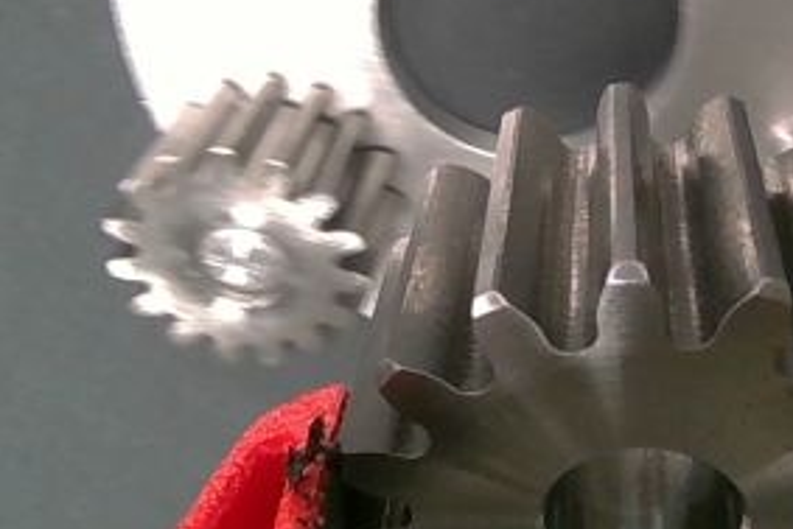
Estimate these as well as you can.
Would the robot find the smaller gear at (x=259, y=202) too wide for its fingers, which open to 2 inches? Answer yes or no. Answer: no
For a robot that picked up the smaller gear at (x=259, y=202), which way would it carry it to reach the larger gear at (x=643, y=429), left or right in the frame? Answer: right
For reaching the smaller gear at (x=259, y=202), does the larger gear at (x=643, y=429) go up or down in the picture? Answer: up
